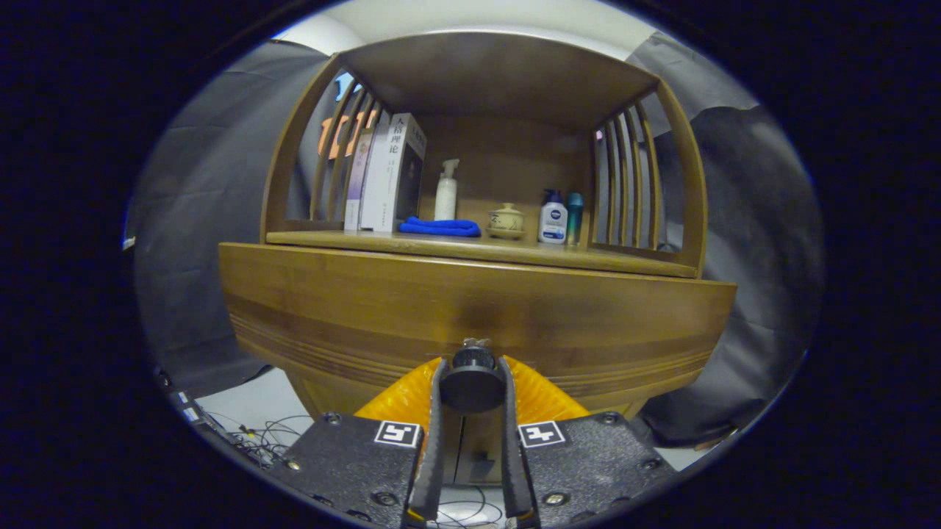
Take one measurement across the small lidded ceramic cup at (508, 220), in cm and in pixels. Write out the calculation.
Real span ≈ 7.4 cm
Edges: (488, 219), (524, 222)
Span in pixels = √((524 − 488)² + (222 − 219)²) = 36 px
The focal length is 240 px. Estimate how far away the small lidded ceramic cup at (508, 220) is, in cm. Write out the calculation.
Distance = focal length × real span ÷ span in pixels = 240 × 7.4 ÷ 36 = 49.3 cm
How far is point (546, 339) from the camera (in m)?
0.151
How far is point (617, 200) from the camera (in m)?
0.413
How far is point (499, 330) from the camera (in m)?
0.150
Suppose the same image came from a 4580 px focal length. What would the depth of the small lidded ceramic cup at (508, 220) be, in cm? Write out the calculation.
Distance = focal length × real span ÷ span in pixels = 4580 × 7.4 ÷ 36 = 941.4 cm
